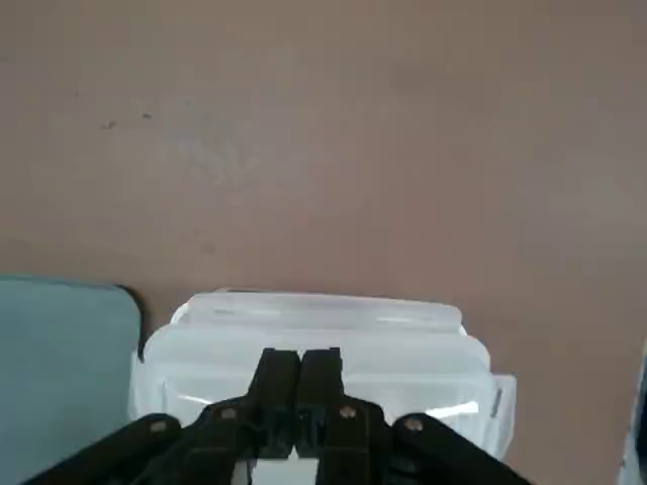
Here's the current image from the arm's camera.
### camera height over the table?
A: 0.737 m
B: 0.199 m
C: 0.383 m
C

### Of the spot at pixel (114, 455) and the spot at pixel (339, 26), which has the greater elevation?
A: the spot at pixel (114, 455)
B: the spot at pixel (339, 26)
A

